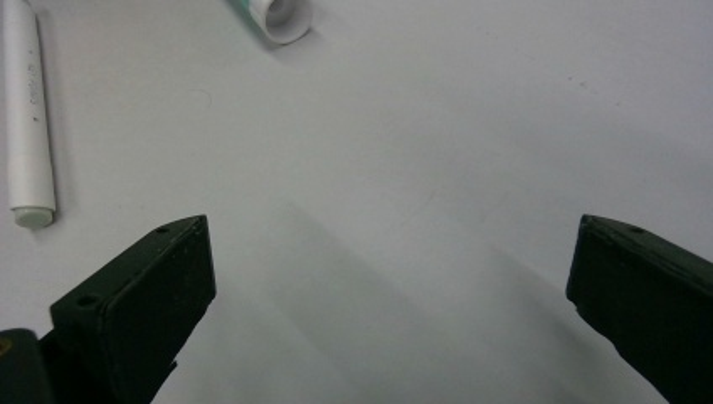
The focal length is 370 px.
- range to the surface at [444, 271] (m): 0.116
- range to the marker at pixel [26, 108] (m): 0.152
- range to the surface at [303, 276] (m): 0.119
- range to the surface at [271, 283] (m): 0.119
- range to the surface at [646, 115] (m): 0.138
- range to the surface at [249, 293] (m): 0.118
